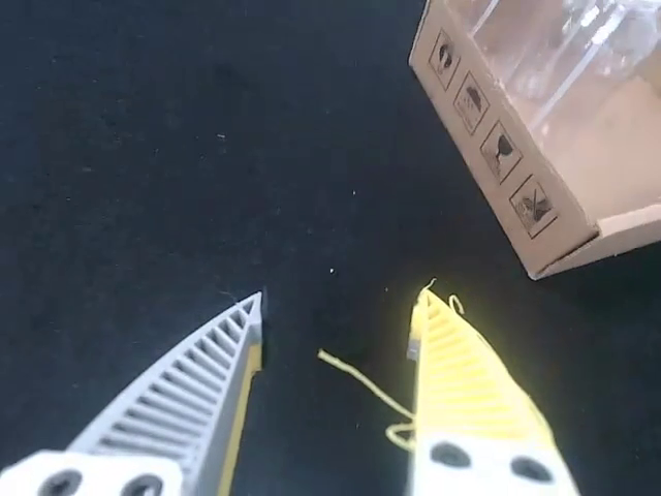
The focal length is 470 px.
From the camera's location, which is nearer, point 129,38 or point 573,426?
point 573,426

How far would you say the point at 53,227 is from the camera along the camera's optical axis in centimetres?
21.8

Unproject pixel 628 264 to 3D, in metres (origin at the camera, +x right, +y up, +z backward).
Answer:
(0.155, -0.011, -0.235)

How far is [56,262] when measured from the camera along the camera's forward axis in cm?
21.0

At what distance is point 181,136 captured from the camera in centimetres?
25.0

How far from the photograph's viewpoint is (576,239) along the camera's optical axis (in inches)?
7.35

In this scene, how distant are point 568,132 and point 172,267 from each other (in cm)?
22.7

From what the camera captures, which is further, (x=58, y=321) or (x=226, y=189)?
(x=226, y=189)

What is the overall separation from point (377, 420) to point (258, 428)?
4.8cm

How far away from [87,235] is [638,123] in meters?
0.306

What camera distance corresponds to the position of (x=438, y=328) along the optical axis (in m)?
0.116

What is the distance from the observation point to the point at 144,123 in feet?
0.826

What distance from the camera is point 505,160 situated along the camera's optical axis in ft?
0.711

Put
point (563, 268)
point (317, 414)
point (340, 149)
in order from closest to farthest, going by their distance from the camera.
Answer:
point (317, 414) < point (563, 268) < point (340, 149)

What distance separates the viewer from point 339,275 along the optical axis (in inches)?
8.66

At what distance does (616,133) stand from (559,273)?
0.102 metres

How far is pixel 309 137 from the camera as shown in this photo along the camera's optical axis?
0.844ft

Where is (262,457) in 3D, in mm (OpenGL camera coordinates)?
(-21, -83, -182)

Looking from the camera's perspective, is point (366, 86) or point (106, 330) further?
point (366, 86)

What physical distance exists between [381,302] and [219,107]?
140mm

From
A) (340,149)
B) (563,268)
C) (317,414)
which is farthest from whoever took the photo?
(340,149)

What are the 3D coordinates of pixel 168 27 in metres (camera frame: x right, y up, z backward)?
(-0.091, 0.131, -0.288)

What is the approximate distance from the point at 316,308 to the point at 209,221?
2.65 inches
